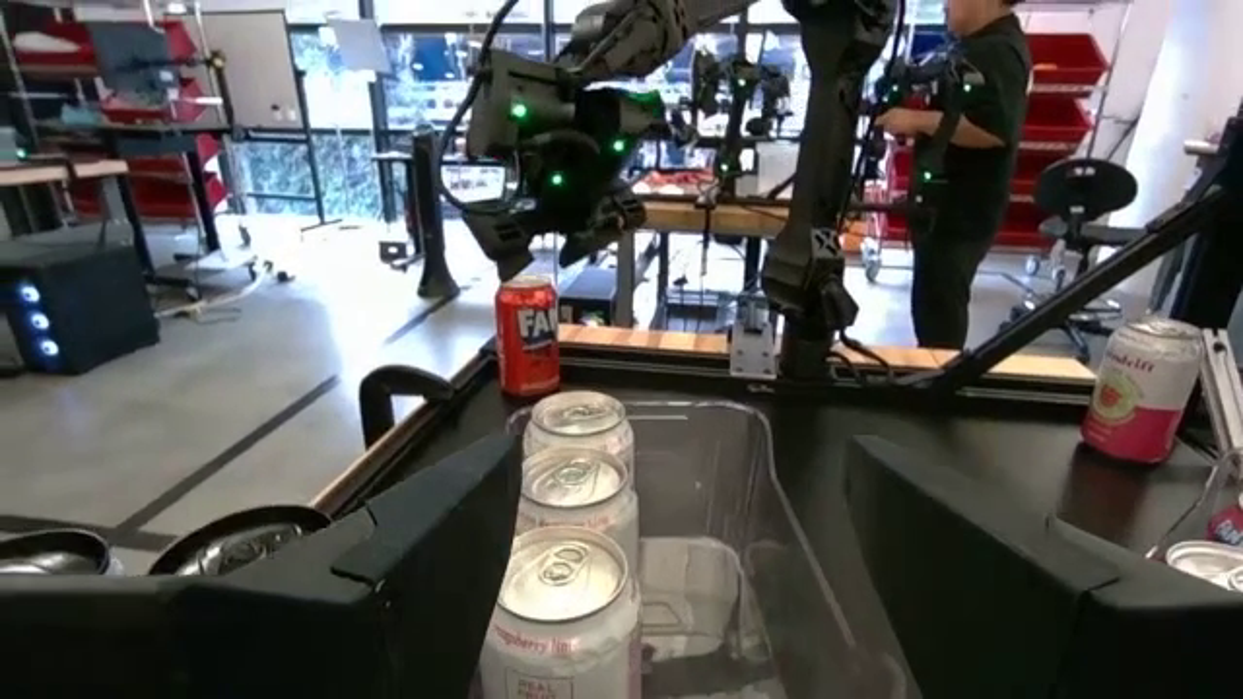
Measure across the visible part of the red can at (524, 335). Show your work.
Real span ≈ 6.1 cm
Edge pixels: (498, 337), (557, 334)
Apparent span = √((557 − 498)² + (337 − 334)²) = 59 px
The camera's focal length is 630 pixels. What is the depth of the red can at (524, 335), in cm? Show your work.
Distance = focal length × real span ÷ apparent span = 630 × 6.1 ÷ 59 = 65.1 cm
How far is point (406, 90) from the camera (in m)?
4.413
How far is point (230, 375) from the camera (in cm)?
273.4
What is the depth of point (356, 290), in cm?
389.1
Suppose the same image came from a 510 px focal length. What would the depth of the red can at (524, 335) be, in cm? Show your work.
Distance = focal length × real span ÷ apparent span = 510 × 6.1 ÷ 59 = 52.7 cm
